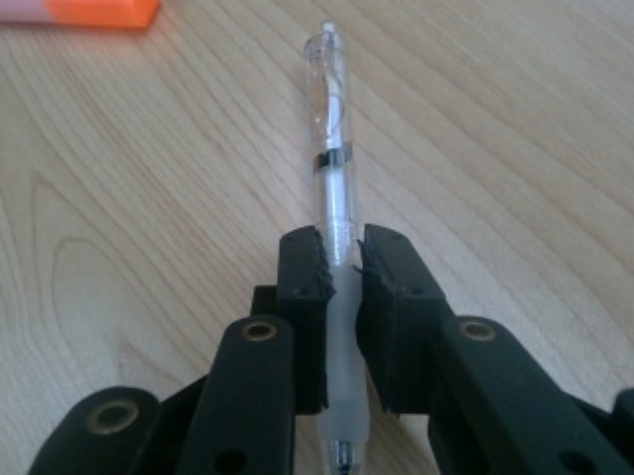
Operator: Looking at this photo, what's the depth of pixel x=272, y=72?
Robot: 15.5 cm
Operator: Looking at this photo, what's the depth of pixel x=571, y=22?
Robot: 15.1 cm
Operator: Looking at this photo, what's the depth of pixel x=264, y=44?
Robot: 16.1 cm
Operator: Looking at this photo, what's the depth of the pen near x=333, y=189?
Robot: 10.2 cm
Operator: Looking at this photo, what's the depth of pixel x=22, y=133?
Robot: 15.4 cm
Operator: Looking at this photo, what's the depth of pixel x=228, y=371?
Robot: 6.1 cm
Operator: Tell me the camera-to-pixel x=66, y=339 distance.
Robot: 12.0 cm
